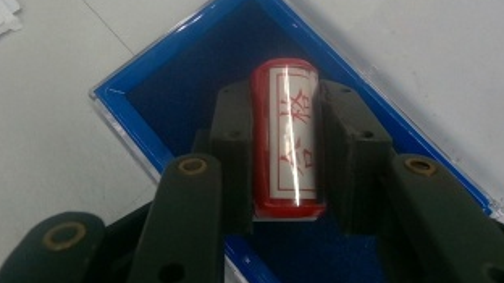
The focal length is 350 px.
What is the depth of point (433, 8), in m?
0.169
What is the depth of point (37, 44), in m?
0.156
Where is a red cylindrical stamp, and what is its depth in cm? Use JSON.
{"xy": [288, 152], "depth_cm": 8.6}
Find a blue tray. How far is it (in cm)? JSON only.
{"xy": [157, 96], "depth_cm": 13.5}
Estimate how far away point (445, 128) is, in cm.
15.2
